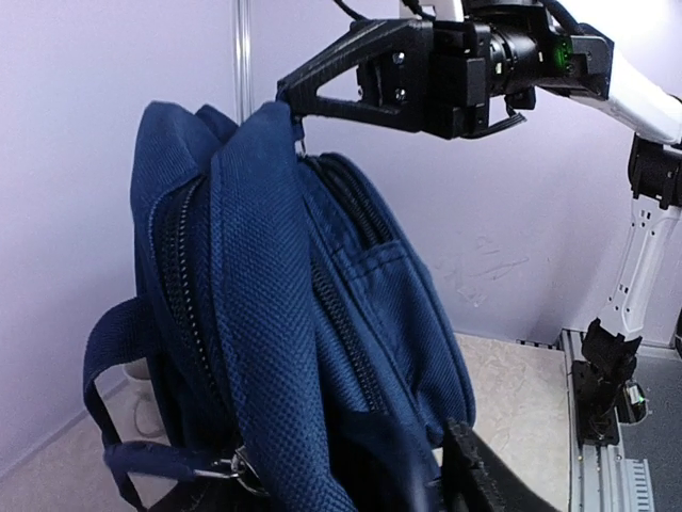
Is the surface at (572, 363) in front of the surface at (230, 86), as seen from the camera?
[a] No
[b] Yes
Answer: b
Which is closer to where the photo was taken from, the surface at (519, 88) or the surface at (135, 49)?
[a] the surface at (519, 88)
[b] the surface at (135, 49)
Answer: a
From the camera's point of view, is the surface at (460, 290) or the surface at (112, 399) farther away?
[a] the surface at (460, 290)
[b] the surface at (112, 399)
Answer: a
